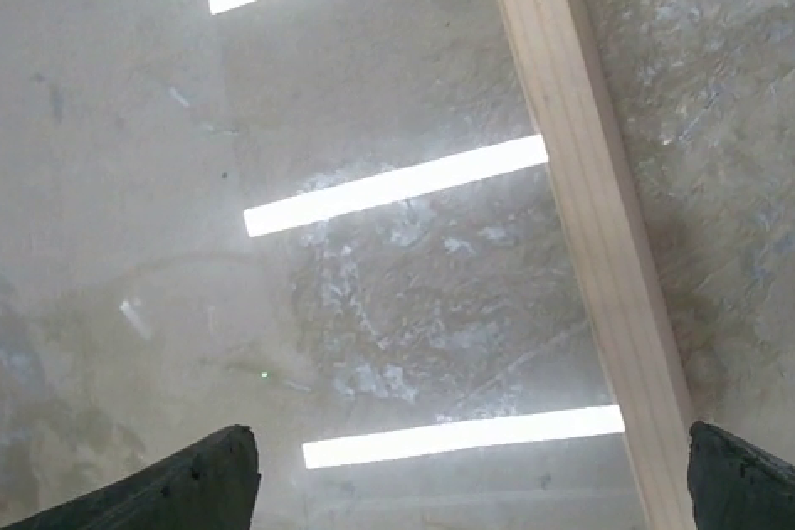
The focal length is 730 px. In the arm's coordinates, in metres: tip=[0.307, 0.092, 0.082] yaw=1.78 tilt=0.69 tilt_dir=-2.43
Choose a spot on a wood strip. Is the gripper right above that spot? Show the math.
Wood strip: at (641, 330)
Where the gripper would land: (557, 360)
Offset right in the image ≈ 0.023 m
Offset up in the image ≈ 0.011 m
Image right, in the arm's axes = (cos(yaw), sin(yaw)) = (cos(1.78), sin(1.78)) = (-0.208, 0.978)
Image up, in the arm's axes = (-sin(yaw), cos(yaw)) = (-0.978, -0.208)
Move = offset right · image right + offset up · image up = 0.023 · (-0.208, 0.978) + 0.011 · (-0.978, -0.208) = (-0.016, 0.020) m
Goal = tip + move = (0.307, 0.092) + (-0.016, 0.020) = (0.291, 0.112) m
Distance to move = √((-0.016)² + 0.020²) = 0.026 m
Lined up (within 0.02 m)? 0.026 ≥ 0.02, so no
